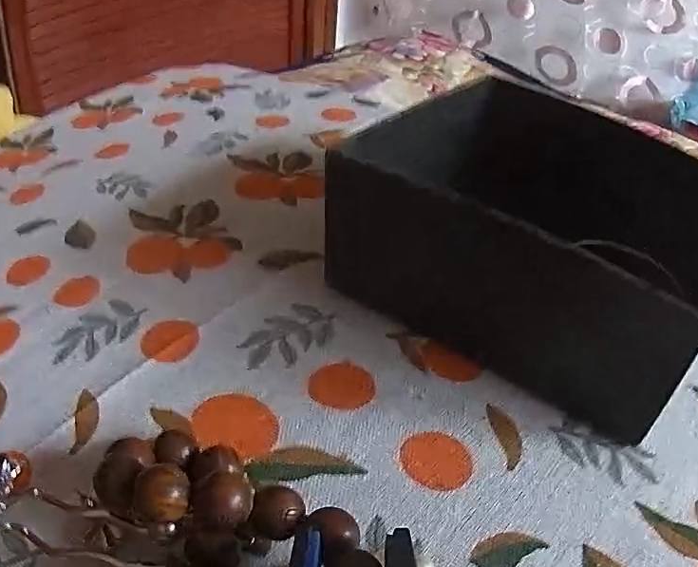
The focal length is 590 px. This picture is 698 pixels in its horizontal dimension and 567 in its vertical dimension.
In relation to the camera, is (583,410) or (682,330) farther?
(583,410)

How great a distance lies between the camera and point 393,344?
0.20m

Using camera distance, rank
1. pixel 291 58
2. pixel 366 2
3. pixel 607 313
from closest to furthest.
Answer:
pixel 607 313 → pixel 291 58 → pixel 366 2

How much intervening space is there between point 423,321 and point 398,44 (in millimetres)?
1317

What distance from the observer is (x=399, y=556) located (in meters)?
0.10

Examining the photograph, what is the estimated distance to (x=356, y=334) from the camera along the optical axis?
0.20 metres

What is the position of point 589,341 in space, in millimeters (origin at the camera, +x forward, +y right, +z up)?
(157, 69, -15)

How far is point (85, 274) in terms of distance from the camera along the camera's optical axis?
22.3 cm

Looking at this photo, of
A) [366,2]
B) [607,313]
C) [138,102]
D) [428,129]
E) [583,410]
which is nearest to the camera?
[607,313]

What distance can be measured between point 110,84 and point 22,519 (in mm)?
958

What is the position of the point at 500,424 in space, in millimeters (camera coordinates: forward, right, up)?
(173, 47, -42)

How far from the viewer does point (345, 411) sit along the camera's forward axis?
17.4 centimetres

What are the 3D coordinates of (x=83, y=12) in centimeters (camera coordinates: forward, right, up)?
(81.6, -42.2, 46.3)

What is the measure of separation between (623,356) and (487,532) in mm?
63

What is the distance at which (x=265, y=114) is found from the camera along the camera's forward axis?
1.160 ft

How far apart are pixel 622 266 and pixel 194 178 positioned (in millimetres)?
204

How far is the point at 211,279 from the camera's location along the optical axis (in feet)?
0.72

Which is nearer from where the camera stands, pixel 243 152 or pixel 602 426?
pixel 602 426

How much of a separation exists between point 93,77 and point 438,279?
0.92m

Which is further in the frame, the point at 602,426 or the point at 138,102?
the point at 138,102

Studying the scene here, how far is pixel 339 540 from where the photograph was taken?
118 mm

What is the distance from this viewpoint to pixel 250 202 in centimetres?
26.7

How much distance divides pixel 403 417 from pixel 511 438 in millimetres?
34
